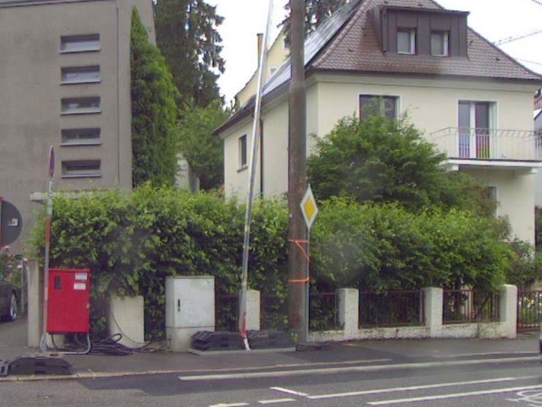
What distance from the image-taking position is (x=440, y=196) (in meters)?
20.2

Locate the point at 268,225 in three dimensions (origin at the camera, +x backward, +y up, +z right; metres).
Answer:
(-12.81, -0.39, -0.08)

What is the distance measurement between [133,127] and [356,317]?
969cm

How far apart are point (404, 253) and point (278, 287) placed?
3244mm

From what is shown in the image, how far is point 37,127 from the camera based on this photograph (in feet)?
59.1

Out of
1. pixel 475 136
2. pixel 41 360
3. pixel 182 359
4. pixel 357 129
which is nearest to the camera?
pixel 41 360

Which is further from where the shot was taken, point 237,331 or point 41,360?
point 237,331

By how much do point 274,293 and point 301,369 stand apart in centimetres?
336

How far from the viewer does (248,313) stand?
40.9ft

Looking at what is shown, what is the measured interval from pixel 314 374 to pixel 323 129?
16117mm

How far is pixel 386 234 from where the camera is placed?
48.5ft

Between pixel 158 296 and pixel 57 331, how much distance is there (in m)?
1.82

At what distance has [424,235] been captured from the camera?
50.9ft

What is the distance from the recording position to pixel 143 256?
441 inches

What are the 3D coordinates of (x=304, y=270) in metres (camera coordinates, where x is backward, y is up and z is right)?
(-13.41, -1.25, 0.61)

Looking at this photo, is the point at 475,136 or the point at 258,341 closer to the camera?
the point at 258,341

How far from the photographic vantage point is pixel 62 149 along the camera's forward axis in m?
18.0

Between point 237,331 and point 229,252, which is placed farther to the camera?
point 229,252

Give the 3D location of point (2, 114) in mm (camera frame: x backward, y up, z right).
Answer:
(-18010, 2410, -7344)

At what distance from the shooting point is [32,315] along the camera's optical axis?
10576 mm

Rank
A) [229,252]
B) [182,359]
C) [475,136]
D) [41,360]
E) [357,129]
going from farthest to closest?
1. [475,136]
2. [357,129]
3. [229,252]
4. [182,359]
5. [41,360]

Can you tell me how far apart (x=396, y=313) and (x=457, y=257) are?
1.79 meters

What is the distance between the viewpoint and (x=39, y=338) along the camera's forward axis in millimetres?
10601
